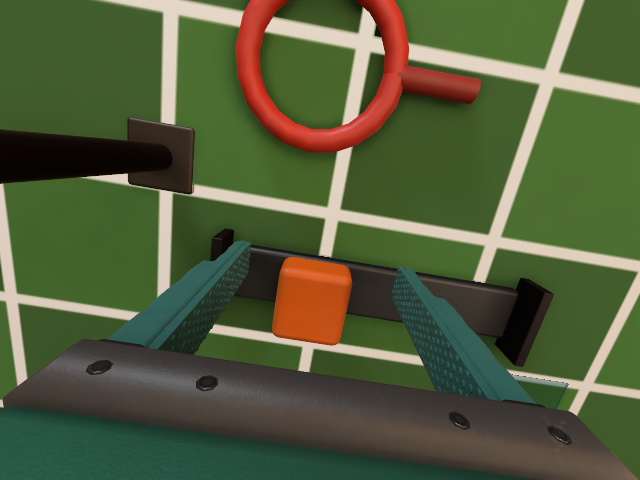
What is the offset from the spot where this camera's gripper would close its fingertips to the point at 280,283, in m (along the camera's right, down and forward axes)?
(-0.028, 0.008, -0.012)

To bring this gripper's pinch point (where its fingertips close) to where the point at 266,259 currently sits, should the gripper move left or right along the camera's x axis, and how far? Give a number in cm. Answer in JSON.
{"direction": "left", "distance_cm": 4.5}

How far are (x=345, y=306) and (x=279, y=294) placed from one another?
0.046m

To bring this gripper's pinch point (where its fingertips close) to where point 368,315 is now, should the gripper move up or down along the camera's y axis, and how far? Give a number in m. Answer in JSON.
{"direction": "down", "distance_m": 0.042}

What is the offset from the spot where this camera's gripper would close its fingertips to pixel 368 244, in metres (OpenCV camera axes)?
(0.038, -0.018, 0.030)

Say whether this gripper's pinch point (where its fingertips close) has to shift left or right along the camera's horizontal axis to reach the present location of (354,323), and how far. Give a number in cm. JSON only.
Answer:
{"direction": "right", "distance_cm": 2.9}

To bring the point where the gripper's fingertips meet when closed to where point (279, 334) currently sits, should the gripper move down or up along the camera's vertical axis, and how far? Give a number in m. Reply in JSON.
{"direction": "down", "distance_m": 0.045}

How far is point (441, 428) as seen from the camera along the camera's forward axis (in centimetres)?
6.5

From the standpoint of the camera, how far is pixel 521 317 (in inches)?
9.26

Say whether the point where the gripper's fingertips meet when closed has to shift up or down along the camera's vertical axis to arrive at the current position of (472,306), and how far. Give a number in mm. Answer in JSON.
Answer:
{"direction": "down", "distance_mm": 34}

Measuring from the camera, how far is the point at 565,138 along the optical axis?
214 millimetres

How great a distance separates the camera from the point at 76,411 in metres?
0.055

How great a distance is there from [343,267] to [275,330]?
65mm

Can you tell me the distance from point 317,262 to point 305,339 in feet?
0.179

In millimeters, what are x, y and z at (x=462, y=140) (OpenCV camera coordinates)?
(105, -73, 215)

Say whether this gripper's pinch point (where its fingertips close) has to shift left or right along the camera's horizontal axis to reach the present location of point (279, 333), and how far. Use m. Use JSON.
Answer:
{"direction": "left", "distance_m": 0.030}

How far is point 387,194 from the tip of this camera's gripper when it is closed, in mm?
78

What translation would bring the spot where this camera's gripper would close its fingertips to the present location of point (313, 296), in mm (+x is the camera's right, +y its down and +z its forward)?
(-6, 17, -12)

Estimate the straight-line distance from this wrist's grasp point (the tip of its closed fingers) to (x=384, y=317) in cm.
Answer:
7.9

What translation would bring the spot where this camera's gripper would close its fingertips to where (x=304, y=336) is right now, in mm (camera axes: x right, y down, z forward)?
(-13, 46, -3)
